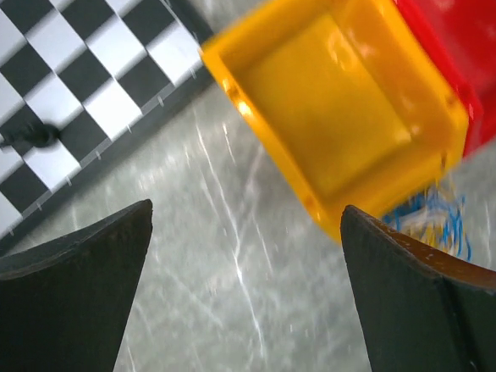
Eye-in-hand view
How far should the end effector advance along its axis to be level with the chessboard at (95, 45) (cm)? about 16.9 centimeters
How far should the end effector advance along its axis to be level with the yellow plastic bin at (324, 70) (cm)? about 17.0 centimeters
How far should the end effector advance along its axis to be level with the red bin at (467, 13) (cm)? about 20.2 centimeters
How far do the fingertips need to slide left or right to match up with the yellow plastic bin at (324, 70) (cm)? right 6.1 centimeters
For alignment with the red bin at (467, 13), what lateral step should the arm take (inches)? right 7.1 inches
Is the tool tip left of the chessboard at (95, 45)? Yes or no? no
